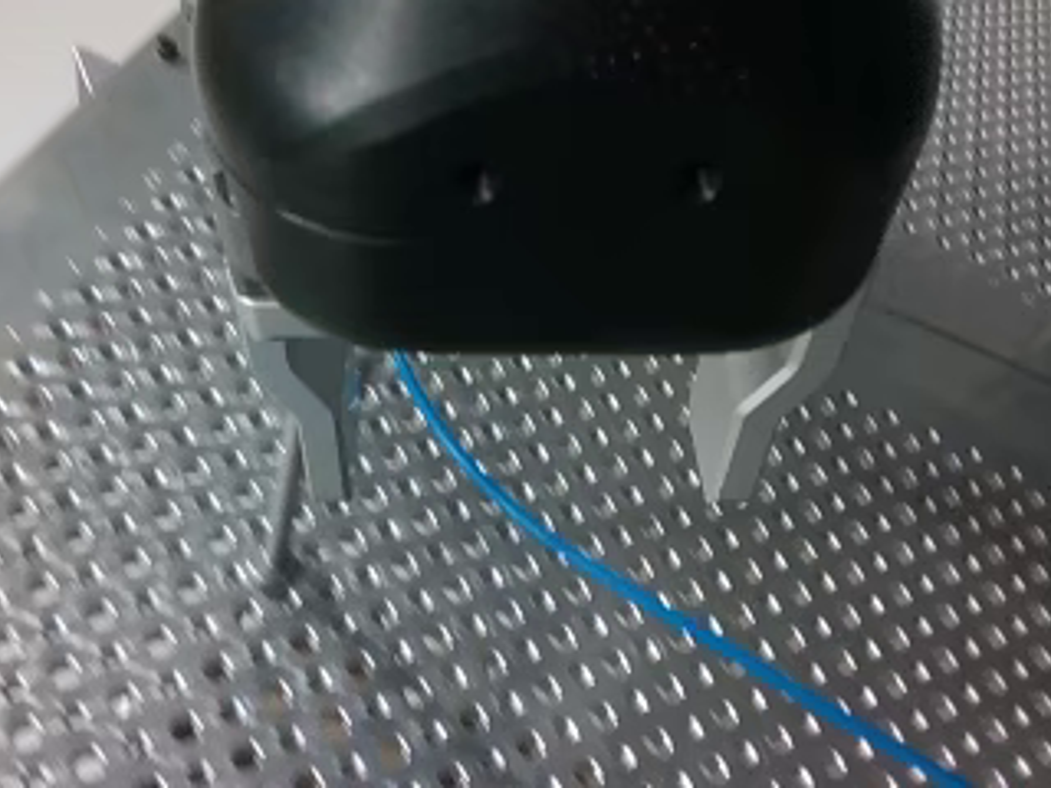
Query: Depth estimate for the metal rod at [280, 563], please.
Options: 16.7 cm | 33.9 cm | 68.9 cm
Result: 33.9 cm
